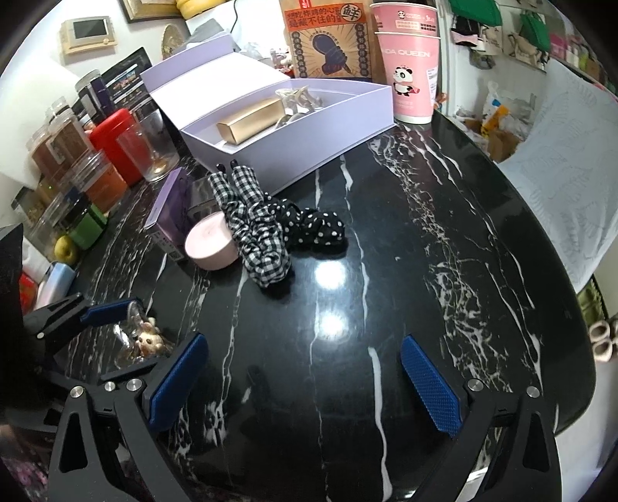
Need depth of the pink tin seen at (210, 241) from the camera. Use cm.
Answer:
The camera is 16.9 centimetres from the pink tin seen at (210, 241).
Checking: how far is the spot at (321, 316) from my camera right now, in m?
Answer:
It's roughly 0.141 metres from the lens.
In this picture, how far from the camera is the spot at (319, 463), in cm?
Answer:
Estimated at 9.0 centimetres.
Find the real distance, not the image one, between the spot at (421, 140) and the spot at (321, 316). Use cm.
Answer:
Roughly 23.9 centimetres.
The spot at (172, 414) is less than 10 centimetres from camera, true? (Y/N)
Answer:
Y
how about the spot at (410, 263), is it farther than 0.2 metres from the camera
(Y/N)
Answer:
N
